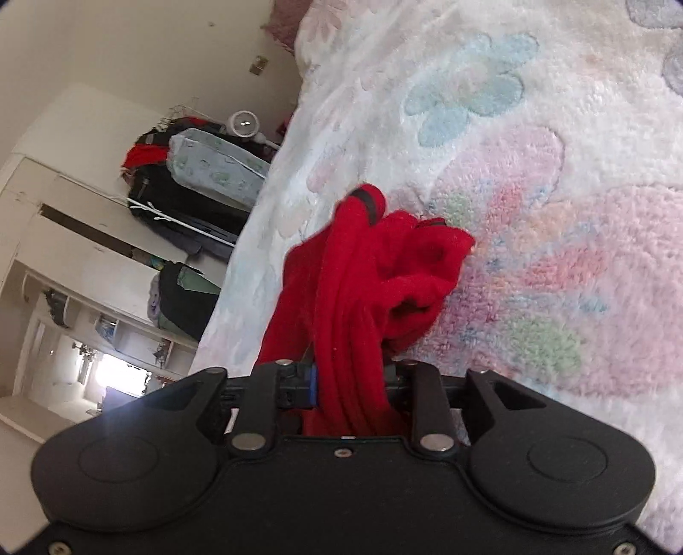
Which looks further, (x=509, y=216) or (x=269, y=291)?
(x=269, y=291)

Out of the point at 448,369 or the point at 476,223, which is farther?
the point at 476,223

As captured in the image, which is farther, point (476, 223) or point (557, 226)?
point (476, 223)

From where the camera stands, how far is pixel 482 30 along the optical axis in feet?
0.71

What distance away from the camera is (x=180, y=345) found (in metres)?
2.21

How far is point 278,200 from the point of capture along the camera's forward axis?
0.58m

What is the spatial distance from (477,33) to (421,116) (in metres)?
0.12

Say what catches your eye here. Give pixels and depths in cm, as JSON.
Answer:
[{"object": "bed", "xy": [534, 214], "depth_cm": 13.1}]

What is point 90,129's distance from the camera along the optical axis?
1.80 metres

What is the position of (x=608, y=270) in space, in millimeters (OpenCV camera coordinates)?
(104, -2, 92)

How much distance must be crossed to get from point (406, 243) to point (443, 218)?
1.72 inches

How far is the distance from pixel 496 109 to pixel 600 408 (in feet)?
0.64

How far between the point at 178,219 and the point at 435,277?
2.15m

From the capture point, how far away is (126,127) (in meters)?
2.00

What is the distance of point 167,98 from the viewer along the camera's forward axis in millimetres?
2101

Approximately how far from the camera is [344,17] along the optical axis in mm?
931

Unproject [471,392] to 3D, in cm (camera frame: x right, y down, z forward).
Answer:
(3.6, 3.3, 8.0)

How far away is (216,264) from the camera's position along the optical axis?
217.8cm
